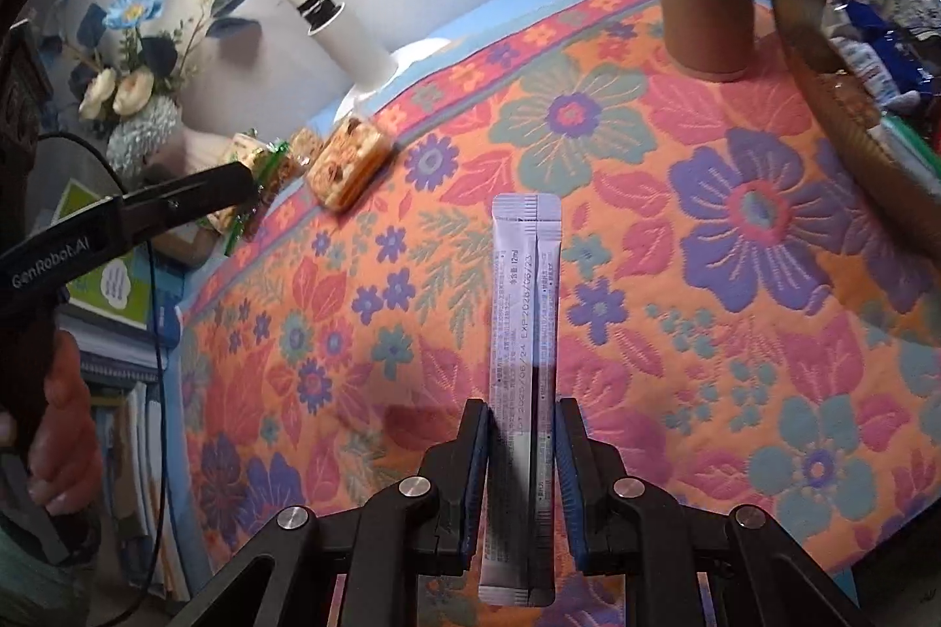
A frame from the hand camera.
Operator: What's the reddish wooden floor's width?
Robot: No reddish wooden floor in view, so I can't say.
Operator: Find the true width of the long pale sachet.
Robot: About 2.0 centimeters
